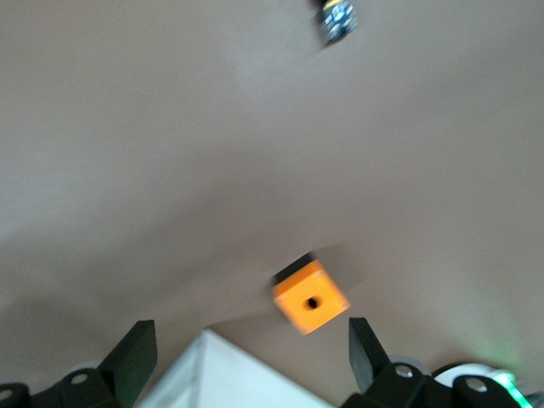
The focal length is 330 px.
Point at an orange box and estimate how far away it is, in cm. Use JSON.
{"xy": [307, 295], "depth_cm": 45.9}
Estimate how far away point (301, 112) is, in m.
0.45
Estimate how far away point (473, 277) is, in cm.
54.6
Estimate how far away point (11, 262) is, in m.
0.47
